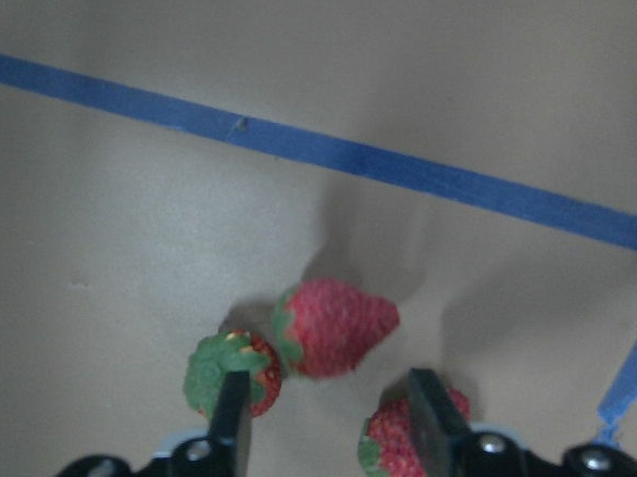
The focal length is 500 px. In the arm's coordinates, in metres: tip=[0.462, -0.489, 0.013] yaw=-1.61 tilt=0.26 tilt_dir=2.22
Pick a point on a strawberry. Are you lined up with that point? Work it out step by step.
Strawberry: at (326, 324)
Where the gripper would land: (335, 369)
Error right in the image ≈ -0.001 m
Error up in the image ≈ 0.026 m
Image right, in the arm's axes = (cos(yaw), sin(yaw)) = (cos(-1.61), sin(-1.61)) = (-0.039, -0.999)
Image up, in the arm's axes = (-sin(yaw), cos(yaw)) = (0.999, -0.039)
Move = error right · image right + error up · image up = -0.001 · (-0.039, -0.999) + 0.026 · (0.999, -0.039) = (0.026, 0.000) m
Goal = tip + move = (0.462, -0.489) + (0.026, 0.000) = (0.488, -0.489) m
Length of the move = √(0.026² + 0.000²) = 0.026 m
Lined up (within 0.02 m)? 0.026 ≥ 0.02, so no
